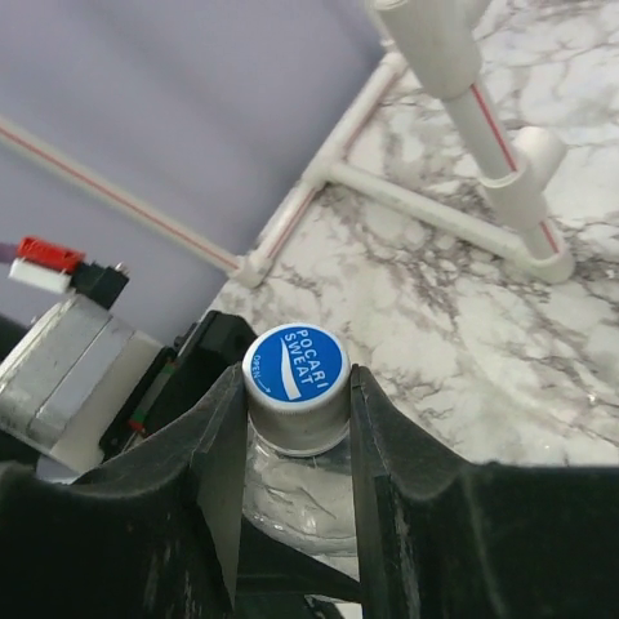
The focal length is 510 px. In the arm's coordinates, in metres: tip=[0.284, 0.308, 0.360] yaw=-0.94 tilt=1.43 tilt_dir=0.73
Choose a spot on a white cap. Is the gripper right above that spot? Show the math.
White cap: pixel (295, 366)
Going straight down, the gripper lands at: (303, 379)
Error right in the picture ≈ 0.009 m
Error up in the picture ≈ -0.004 m
Picture right, in the arm's axes = (cos(yaw), sin(yaw)) = (cos(-0.94), sin(-0.94)) = (0.590, -0.808)
Picture up, in the arm's axes = (-sin(yaw), cos(yaw)) = (0.808, 0.590)
Move = error right × picture right + error up × picture up = 0.009 × (0.590, -0.808) + (-0.004) × (0.808, 0.590) = (0.002, -0.010) m
New position = tip + move = (0.284, 0.308) + (0.002, -0.010) = (0.286, 0.298) m
Length of the move = √(0.002² + (-0.010)²) = 0.010 m
Lined up (within 0.02 m)? 0.010 < 0.02, so yes
